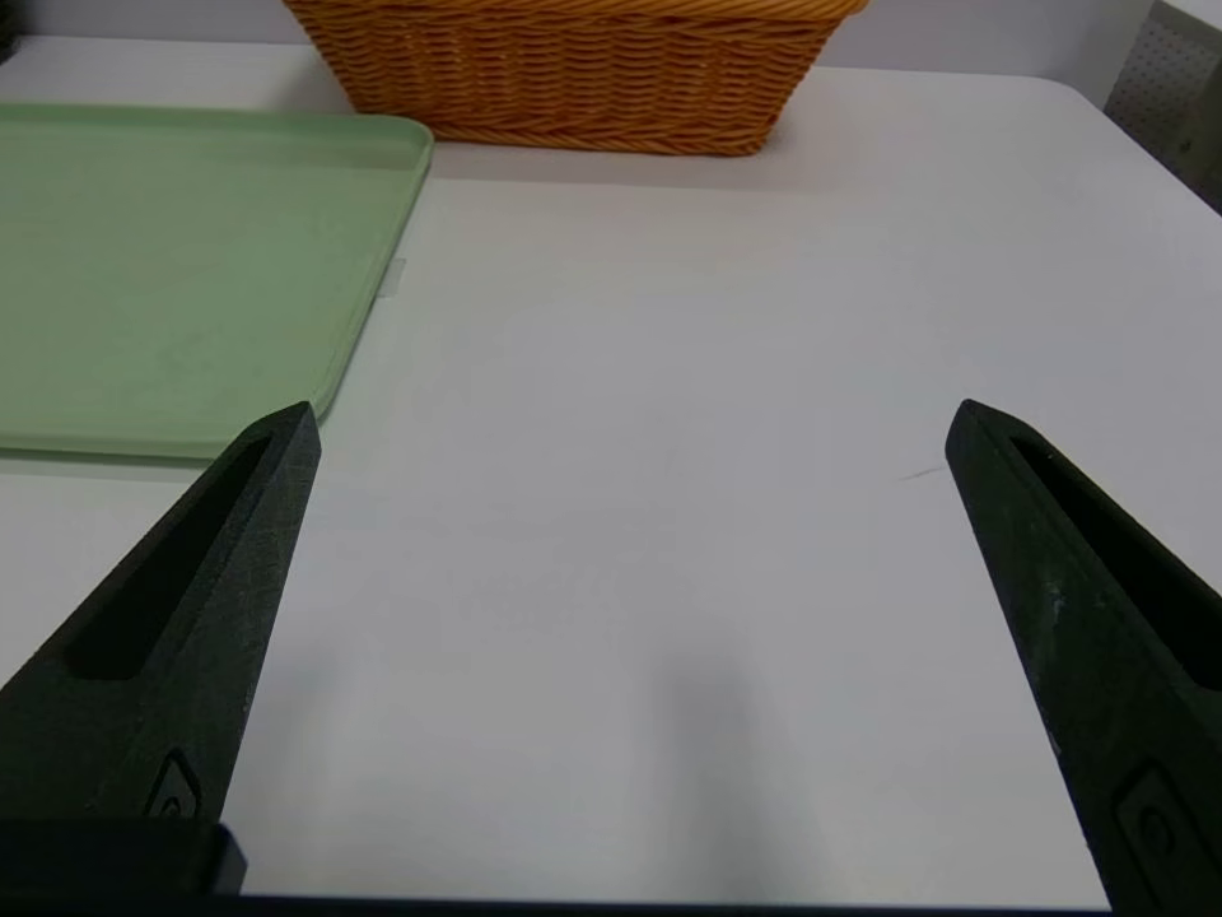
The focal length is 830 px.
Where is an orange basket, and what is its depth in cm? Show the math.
Location: (583, 74)
Edges: (336, 77), (802, 77)
Size in the image = 802 − 336 = 466 px
Real size ≈ 23.7 cm
Depth = focal length × real size / size in the image = 830 × 23.7 / 466 = 42.2 cm
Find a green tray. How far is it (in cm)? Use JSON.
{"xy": [69, 278], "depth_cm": 34.3}
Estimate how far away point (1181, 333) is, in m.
0.332
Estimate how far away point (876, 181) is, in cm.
43.2
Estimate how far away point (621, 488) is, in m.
0.261
